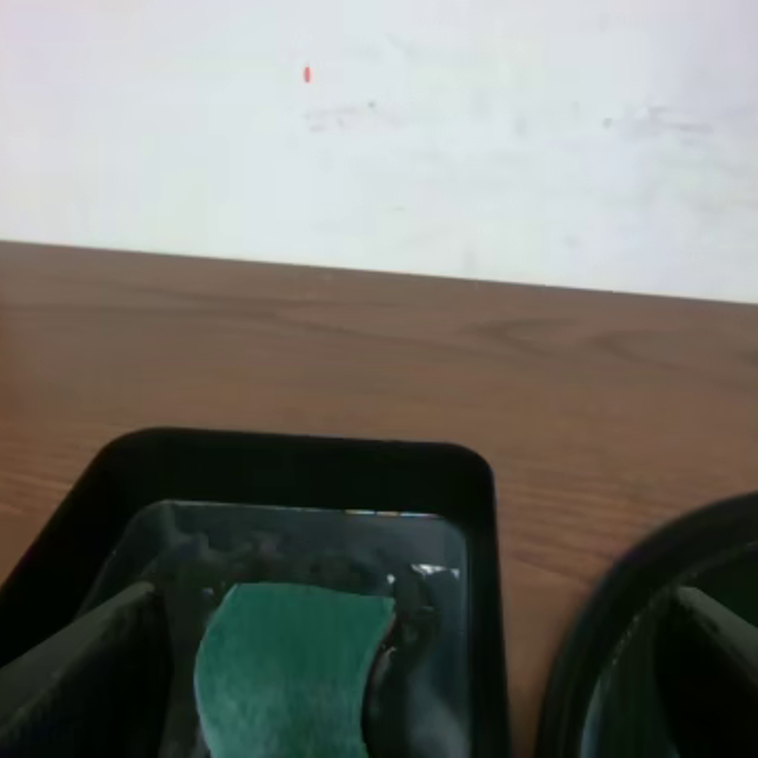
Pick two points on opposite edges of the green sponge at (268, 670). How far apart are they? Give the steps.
True size ≈ 6.2 cm
Endpoints: (194, 670), (367, 670)
Apparent size = 367 - 194 = 173 px
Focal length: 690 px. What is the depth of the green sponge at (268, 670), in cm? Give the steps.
Distance = focal length * true size / apparent size = 690 * 6.2 / 173 = 24.7 cm
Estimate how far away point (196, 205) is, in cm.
61.9
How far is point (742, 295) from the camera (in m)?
0.60
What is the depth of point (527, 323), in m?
0.56
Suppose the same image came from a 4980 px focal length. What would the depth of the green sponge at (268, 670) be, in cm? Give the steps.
Distance = focal length * true size / apparent size = 4980 * 6.2 / 173 = 178.5 cm
